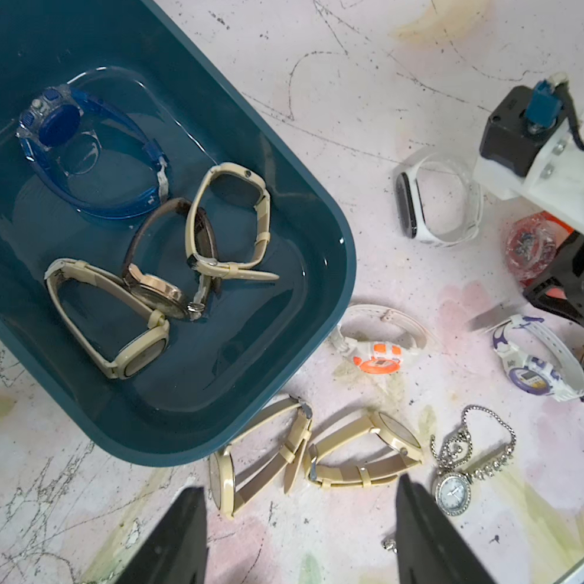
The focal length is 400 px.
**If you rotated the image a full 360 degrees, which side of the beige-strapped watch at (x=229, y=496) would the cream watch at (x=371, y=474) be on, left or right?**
right

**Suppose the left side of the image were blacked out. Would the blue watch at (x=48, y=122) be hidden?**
yes

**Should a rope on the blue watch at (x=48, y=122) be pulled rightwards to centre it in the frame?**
yes

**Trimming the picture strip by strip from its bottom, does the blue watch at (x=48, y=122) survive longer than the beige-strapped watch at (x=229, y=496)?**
yes

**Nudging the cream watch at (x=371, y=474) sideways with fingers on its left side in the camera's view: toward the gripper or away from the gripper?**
away from the gripper

